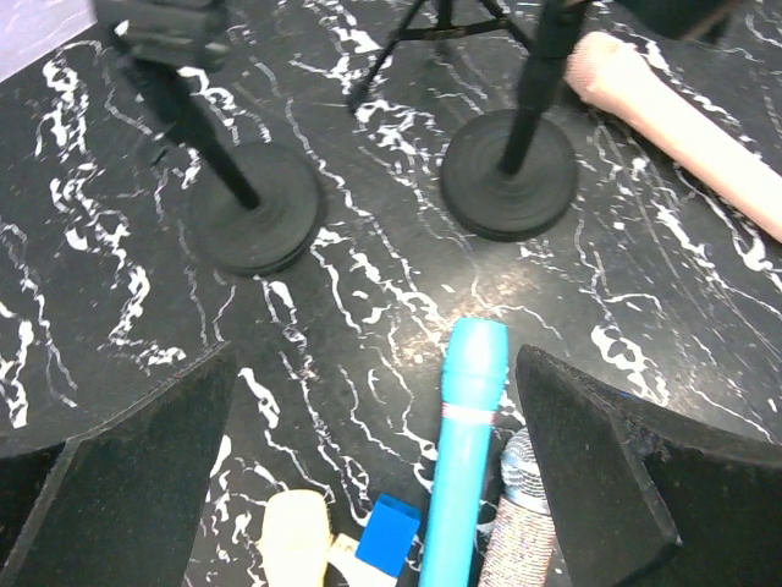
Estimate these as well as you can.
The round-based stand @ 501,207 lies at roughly thirty-eight centimetres from the camera.
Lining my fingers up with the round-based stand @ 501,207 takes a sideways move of ten centimetres right.
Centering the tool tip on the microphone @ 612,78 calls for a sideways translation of eighteen centimetres right.
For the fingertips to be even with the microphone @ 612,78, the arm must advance twenty-eight centimetres.
